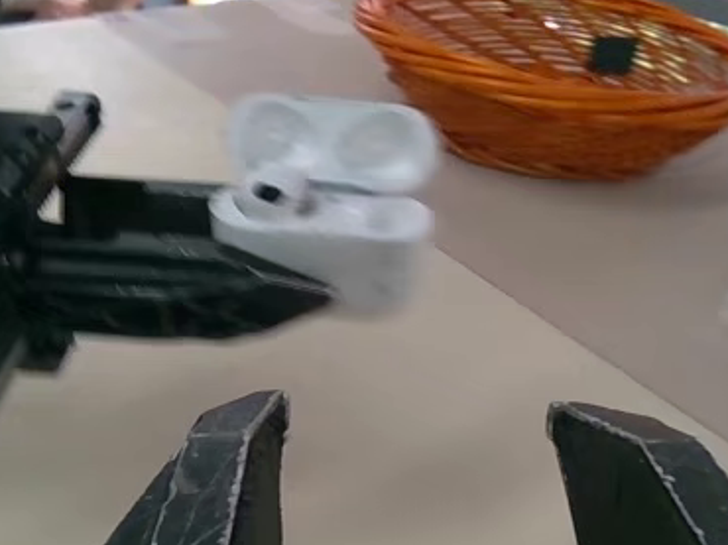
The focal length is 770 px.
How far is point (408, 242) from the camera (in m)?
0.179
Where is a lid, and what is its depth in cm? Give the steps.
Position in the image: (353, 144)
Opposite edges: (228, 135), (438, 153)
Size in pixels = sqrt((438 - 228)^2 + (153 - 135)^2) = 211 px
Real size: about 5.2 cm
Depth = focal length * real size / size in pixels = 770 * 5.2 / 211 = 19.0 cm
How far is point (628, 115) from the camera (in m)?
0.408
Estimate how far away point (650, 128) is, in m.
0.416
